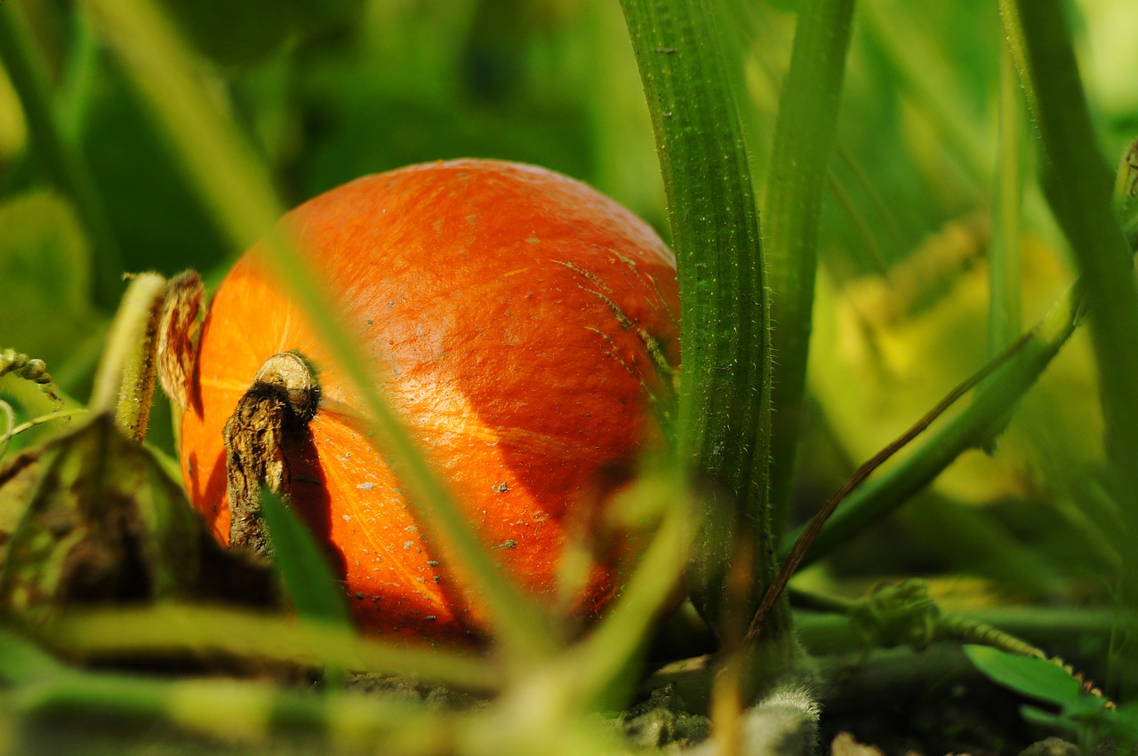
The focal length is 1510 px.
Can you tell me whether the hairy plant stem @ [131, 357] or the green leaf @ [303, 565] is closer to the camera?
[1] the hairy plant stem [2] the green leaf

2

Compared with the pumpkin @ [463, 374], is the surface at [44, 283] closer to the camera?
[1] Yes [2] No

2

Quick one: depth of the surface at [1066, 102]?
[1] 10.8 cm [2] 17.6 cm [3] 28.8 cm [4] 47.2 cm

4

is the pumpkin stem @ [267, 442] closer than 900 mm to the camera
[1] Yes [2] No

1

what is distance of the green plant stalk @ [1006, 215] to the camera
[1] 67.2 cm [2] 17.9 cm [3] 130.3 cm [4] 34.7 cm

1

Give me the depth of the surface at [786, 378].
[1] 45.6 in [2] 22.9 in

2

